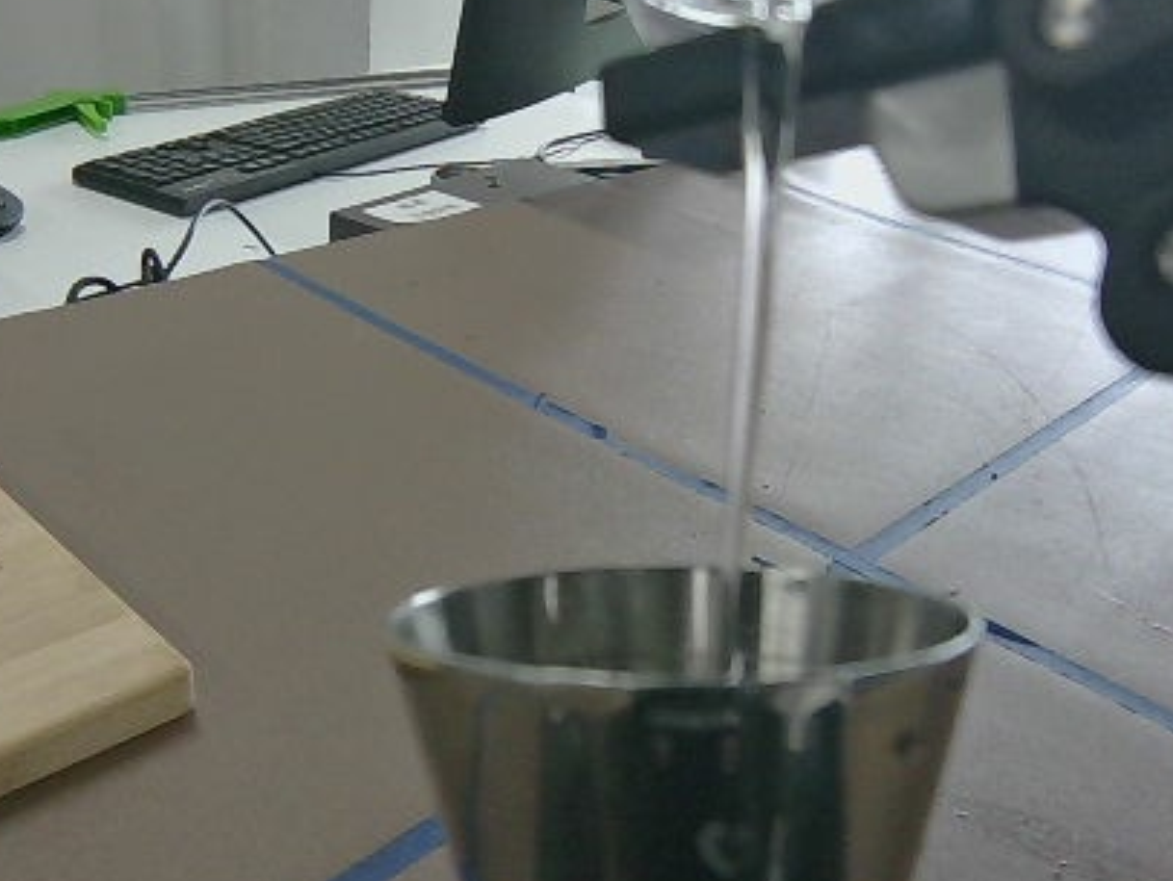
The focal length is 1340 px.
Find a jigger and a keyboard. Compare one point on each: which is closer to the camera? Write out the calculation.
Jigger: pixel (689, 818), depth ≈ 9.7 cm
Keyboard: pixel (247, 160), depth ≈ 122.2 cm
Compare the depths: 9.7 < 122.2
Closer to the camera: jigger
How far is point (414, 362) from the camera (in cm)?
65.8
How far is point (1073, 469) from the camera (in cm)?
61.0
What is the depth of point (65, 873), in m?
0.350
